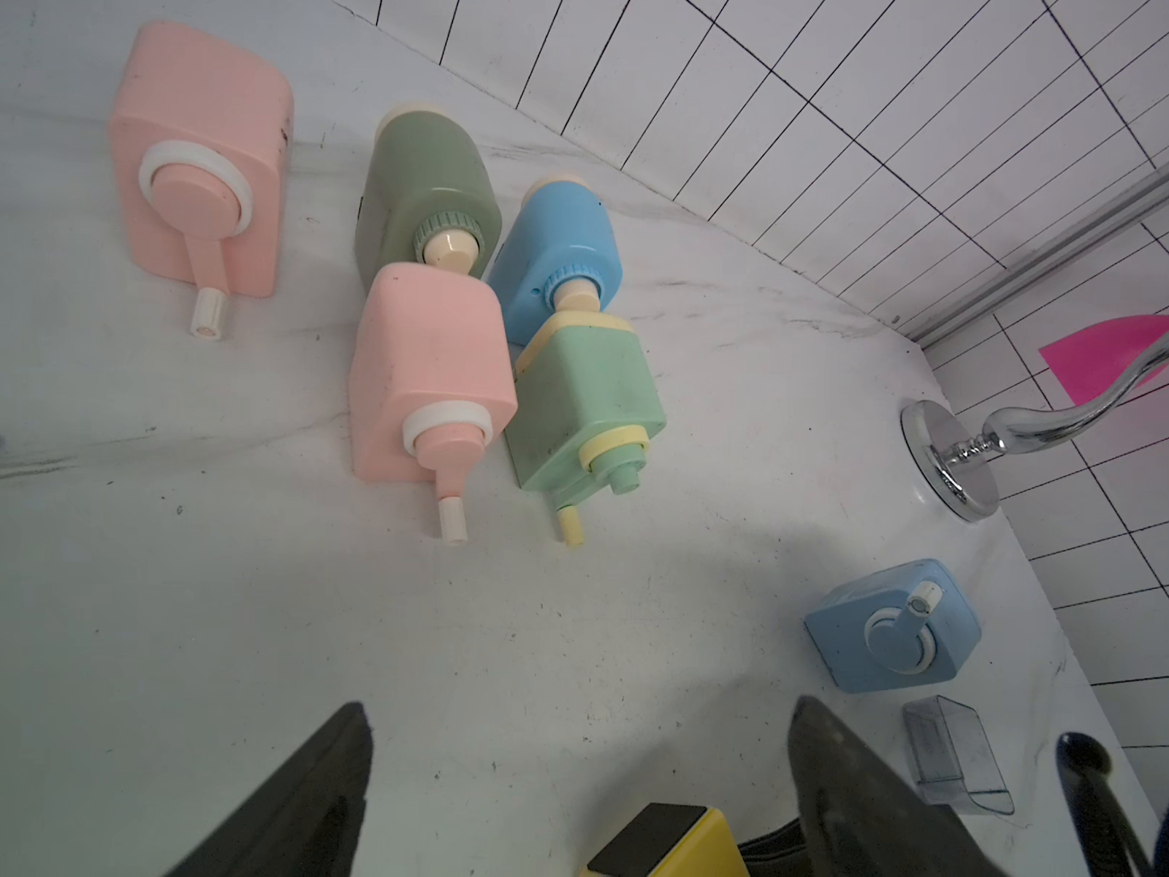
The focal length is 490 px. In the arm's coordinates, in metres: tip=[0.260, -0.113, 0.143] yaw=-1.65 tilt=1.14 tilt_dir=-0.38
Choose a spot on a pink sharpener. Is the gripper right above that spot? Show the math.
Pink sharpener: at (202, 114)
Spot straight below the gripper: (380, 754)
Error right in the image ≈ -0.120 m
Error up in the image ≈ 0.182 m
Image right, in the arm's axes = (cos(yaw), sin(yaw)) = (cos(-1.65), sin(-1.65)) = (-0.079, -0.997)
Image up, in the arm's axes = (-sin(yaw), cos(yaw)) = (0.997, -0.079)
Move = error right · image right + error up · image up = -0.120 · (-0.079, -0.997) + 0.182 · (0.997, -0.079) = (0.191, 0.105) m
Target = tip + move = (0.260, -0.113) + (0.191, 0.105) = (0.451, -0.008) m
Distance to move = √(0.191² + 0.105²) = 0.218 m
Lined up (within 0.02 m)? 0.218 ≥ 0.02, so no
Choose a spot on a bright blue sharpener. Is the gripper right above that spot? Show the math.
Bright blue sharpener: at (893, 628)
Spot straight below the gripper: (380, 754)
Error right in the image ≈ 0.268 m
Error up in the image ≈ 0.061 m
Image right, in the arm's axes = (cos(yaw), sin(yaw)) = (cos(-1.65), sin(-1.65)) = (-0.079, -0.997)
Image up, in the arm's axes = (-sin(yaw), cos(yaw)) = (0.997, -0.079)
Move = error right · image right + error up · image up = 0.268 · (-0.079, -0.997) + 0.061 · (0.997, -0.079) = (0.040, -0.272) m
Target = tip + move = (0.260, -0.113) + (0.040, -0.272) = (0.300, -0.385) m
Distance to move = √(0.040² + (-0.272)²) = 0.275 m
Lined up (within 0.02 m)? 0.275 ≥ 0.02, so no
